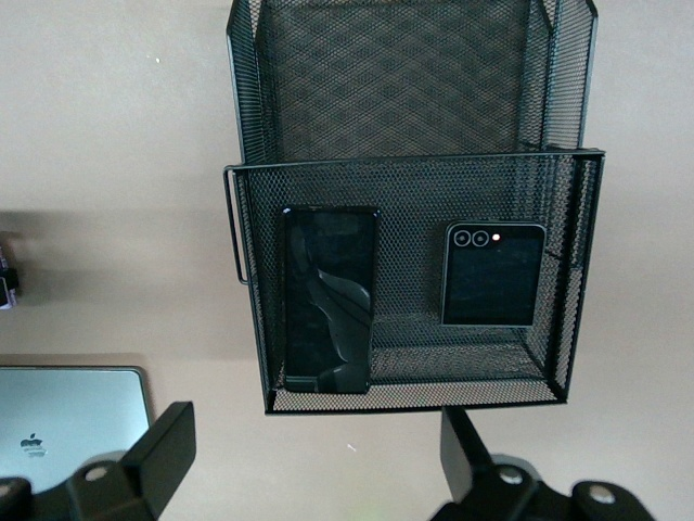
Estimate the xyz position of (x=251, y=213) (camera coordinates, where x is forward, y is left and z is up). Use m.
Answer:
(0.309, 0.073, 0.036)

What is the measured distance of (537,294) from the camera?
0.315 metres

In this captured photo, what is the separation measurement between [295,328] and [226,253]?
166 mm

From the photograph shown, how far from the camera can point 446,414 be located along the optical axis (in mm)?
142

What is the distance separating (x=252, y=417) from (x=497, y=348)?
312mm

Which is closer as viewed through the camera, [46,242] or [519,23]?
[519,23]

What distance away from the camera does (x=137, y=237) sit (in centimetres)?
45.1

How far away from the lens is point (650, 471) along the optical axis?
1.809ft

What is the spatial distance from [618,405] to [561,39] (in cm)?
43.7

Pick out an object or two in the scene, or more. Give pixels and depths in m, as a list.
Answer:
- black flip phone (492,275): 0.310 m
- long black slab phone (329,300): 0.323 m

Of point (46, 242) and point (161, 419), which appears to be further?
point (46, 242)

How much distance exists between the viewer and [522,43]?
1.273 ft

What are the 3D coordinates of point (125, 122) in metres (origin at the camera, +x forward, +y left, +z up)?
(0.412, 0.222, 0.139)

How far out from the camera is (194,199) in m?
0.437

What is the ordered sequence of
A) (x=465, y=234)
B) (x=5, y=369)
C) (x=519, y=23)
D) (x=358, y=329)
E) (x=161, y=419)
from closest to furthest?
1. (x=161, y=419)
2. (x=465, y=234)
3. (x=358, y=329)
4. (x=519, y=23)
5. (x=5, y=369)

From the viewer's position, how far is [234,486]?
564 millimetres

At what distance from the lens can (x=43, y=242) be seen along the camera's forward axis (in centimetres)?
45.3

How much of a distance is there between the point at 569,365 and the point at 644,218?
218 millimetres
